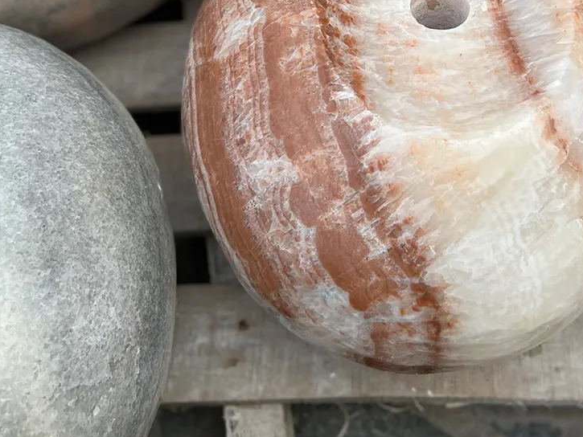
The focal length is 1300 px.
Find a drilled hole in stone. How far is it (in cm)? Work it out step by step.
Position in the image: (439, 8)
Opposite edges: (410, 4), (468, 11)
Size in pixels = √((468 - 410)² + (11 - 4)²) = 58 px
Physical size ≈ 4.5 cm
Distance = focal length × physical size / size in pixels = 1300 × 4.5 / 58 = 100.9 cm
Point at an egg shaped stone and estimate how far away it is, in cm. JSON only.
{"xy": [420, 109], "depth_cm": 91.7}
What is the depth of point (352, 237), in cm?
88.6
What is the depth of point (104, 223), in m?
0.929
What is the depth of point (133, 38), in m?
1.286
